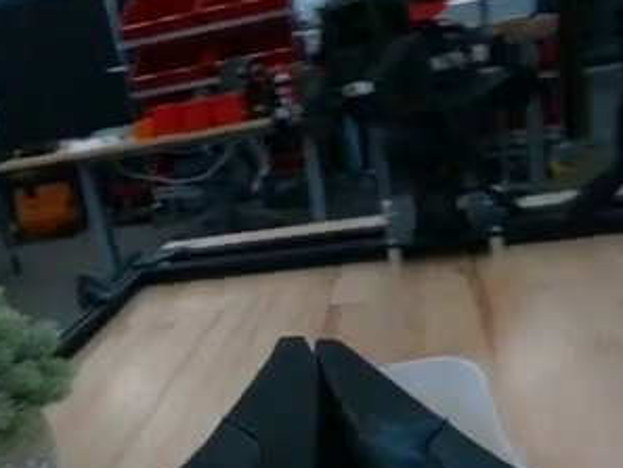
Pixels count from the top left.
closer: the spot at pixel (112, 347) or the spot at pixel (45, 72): The spot at pixel (112, 347).
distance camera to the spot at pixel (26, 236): 461 cm.
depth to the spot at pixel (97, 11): 415 cm.
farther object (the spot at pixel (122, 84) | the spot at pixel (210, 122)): The spot at pixel (122, 84).
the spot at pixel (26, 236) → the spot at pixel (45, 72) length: 116 cm.
